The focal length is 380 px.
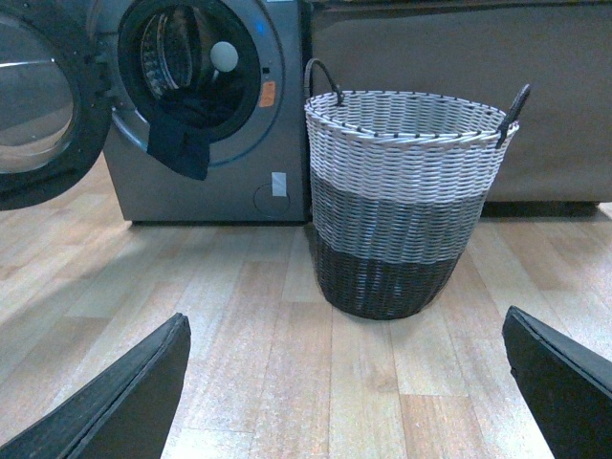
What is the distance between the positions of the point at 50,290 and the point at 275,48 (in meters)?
0.829

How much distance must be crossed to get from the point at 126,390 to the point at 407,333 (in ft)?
2.619

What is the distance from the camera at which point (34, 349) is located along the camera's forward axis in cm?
79.3

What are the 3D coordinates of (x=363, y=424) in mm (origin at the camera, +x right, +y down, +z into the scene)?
(95, 312, 622)

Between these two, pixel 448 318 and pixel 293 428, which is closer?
pixel 293 428

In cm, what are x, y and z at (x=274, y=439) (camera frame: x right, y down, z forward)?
(-5.0, 32.8, 60.5)

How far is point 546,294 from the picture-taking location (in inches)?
35.32

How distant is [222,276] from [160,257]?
215 millimetres

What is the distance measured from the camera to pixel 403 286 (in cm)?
78.3

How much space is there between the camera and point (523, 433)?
59.3 centimetres

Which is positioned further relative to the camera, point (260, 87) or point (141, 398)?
point (260, 87)

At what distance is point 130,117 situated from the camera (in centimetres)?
102.0

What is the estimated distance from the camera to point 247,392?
683 millimetres

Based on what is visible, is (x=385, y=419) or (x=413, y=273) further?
(x=413, y=273)

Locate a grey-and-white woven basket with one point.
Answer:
(406,207)

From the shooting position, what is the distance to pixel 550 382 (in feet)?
0.266

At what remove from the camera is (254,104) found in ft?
3.193
